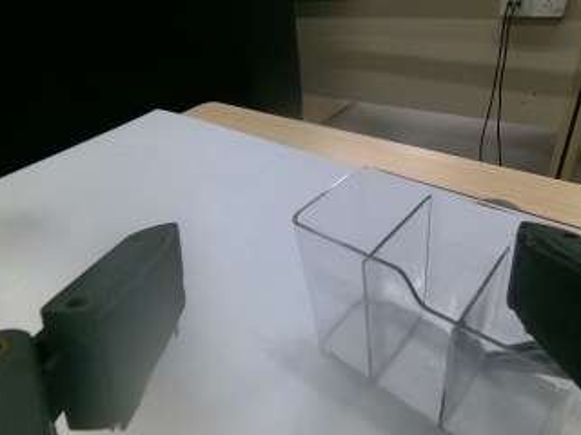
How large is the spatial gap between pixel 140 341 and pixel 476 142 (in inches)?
72.66

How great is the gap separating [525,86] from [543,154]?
1.096ft

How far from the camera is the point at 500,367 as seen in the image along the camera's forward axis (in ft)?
0.45

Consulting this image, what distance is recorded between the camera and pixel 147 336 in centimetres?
7.9

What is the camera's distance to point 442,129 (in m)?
1.83

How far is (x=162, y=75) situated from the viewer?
111.4 centimetres

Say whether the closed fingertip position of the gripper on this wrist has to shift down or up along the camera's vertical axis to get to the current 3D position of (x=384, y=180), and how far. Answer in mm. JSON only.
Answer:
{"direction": "up", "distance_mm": 26}

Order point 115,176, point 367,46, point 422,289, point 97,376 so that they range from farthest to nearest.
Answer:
point 367,46
point 115,176
point 422,289
point 97,376

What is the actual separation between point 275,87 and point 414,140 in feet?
2.46

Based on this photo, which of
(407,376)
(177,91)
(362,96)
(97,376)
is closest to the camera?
(97,376)

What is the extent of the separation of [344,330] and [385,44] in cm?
149.6

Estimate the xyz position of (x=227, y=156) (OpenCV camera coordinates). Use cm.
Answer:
(-7.5, -7.4, 48.3)

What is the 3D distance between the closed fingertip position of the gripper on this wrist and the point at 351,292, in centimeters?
7.9

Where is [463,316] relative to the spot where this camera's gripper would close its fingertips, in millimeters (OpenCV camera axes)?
(54, 33, 40)

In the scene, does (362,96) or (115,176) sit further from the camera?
(362,96)

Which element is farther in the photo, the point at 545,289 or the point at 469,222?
the point at 469,222

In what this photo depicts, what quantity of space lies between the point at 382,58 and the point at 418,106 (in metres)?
0.23

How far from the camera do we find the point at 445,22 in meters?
1.29

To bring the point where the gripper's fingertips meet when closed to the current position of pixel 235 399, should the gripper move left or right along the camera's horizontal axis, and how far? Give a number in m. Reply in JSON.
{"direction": "left", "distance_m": 0.046}

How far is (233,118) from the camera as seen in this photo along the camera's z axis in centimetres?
64.1

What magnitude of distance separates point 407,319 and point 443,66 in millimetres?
1436

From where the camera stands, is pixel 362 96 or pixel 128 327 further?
pixel 362 96

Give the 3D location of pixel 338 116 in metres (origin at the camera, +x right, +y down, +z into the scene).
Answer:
(0.268, -0.555, 2.156)

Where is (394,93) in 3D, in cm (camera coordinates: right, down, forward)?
(42.3, -50.2, 156.7)

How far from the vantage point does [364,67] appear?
1.60 metres

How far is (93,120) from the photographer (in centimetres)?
103.0

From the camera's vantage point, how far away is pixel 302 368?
236 mm
